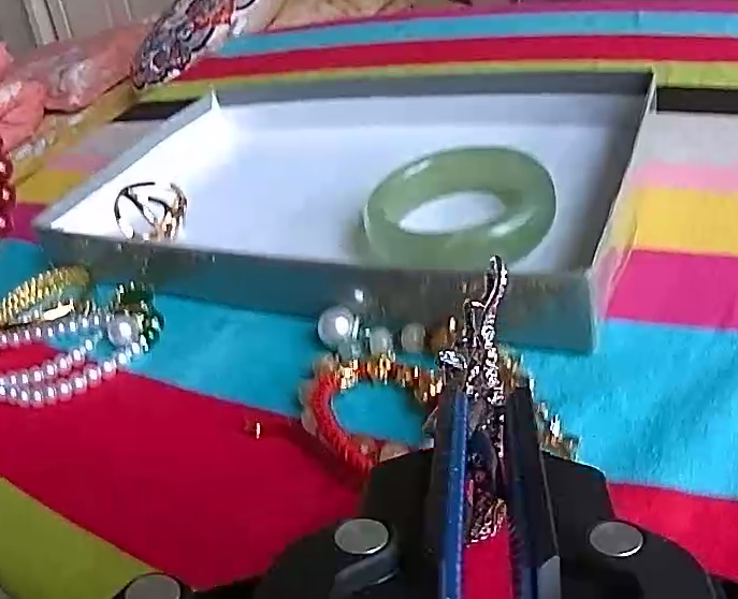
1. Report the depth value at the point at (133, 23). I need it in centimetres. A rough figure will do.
162
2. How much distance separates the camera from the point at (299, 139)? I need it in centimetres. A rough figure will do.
40
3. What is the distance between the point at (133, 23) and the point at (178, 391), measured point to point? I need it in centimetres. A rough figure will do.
168
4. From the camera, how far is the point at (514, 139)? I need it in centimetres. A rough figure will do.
33
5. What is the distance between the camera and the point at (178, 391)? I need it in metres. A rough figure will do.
0.24
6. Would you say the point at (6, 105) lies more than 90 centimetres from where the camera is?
Yep.
